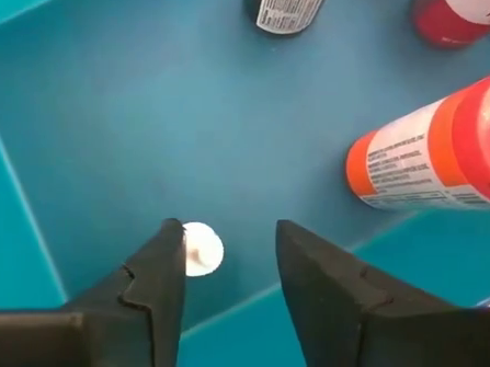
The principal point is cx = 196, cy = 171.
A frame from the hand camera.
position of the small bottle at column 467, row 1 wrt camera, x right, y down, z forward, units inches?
(4.1, -2.6, 5.4)
